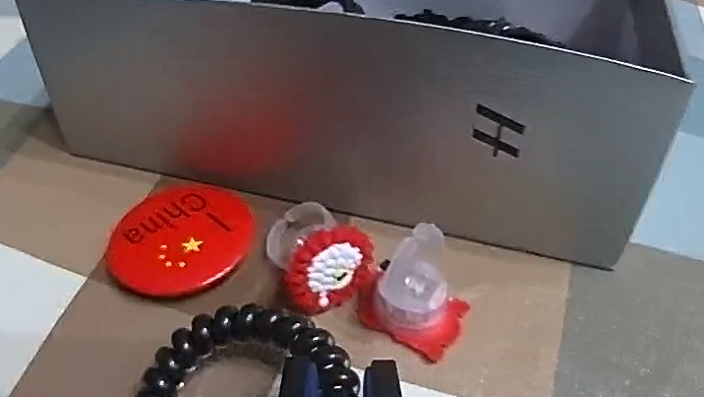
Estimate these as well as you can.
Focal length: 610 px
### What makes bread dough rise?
Yeast

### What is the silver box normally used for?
Storing or holding things

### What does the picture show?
An open silver box stands on a checkered surface, with a red China badge, two small red and clear plastic items and a black coil in front of it.

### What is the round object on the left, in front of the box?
It is a red badge with yellow stars and the word China on it.

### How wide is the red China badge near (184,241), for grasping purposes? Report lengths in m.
0.043 meters

